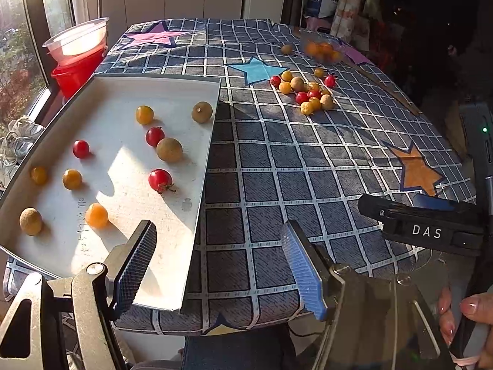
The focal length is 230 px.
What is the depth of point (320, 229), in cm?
20.4
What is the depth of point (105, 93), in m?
0.325
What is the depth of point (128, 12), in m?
1.296
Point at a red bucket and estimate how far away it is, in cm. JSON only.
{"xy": [71, 77], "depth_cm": 95.7}
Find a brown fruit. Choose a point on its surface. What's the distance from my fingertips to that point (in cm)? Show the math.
Where the fingertips would meet: pixel (218, 223), depth ≈ 13.1 cm
Brown fruit: pixel (170, 150), depth ≈ 22.8 cm
Forward = object depth − fingertip depth = 22.8 − 13.1 = 9.7 cm
Right of the fingertips ≈ -4.9 cm
Down from the fingertips ≈ -4.8 cm
Distance = √(forward² + right² + down²) = √(9.7² + (-4.9)² + (-4.8)²) = 11.9 cm
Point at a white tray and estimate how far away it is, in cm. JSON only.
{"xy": [98, 115], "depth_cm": 29.3}
